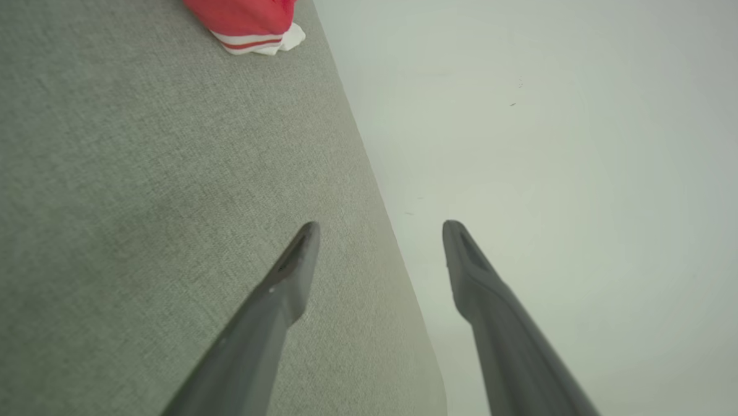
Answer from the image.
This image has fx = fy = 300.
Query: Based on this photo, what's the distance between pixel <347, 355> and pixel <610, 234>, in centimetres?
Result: 67.5
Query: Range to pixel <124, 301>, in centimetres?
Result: 12.1
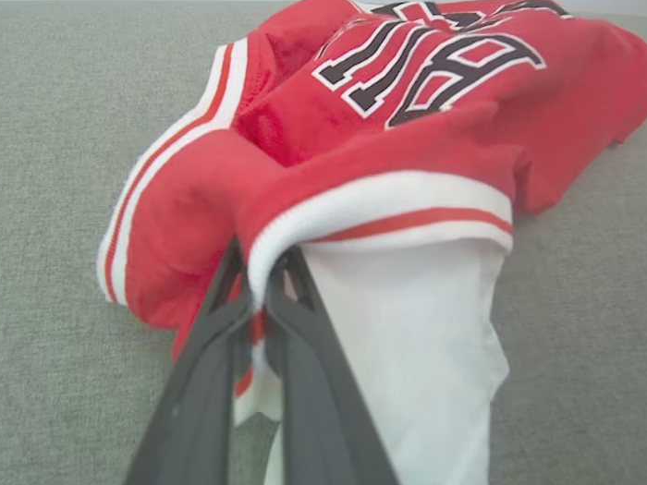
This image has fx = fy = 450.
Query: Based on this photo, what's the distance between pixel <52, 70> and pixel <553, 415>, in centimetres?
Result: 32.8
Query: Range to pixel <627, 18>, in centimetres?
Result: 54.5
